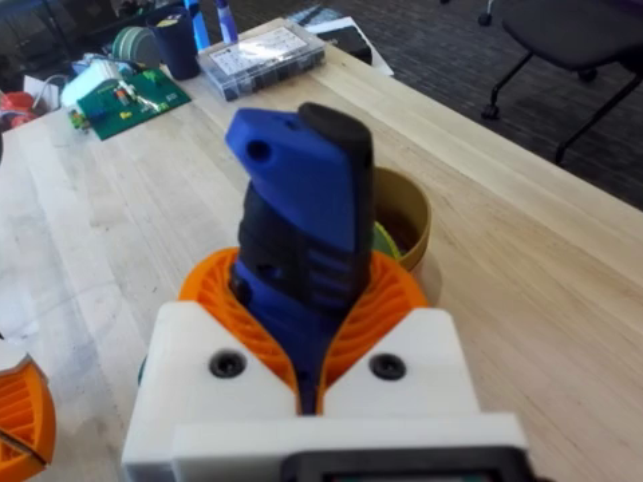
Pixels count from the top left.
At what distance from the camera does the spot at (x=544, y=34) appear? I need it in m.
1.532

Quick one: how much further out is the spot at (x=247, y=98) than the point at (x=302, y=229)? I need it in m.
0.623

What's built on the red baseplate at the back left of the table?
The baseplate is green, not red; it has small toy-brick pieces on it.

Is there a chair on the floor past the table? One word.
Yes

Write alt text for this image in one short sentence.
A gripper with orange ribbed fingers holds a blue and black object over a light wood table.

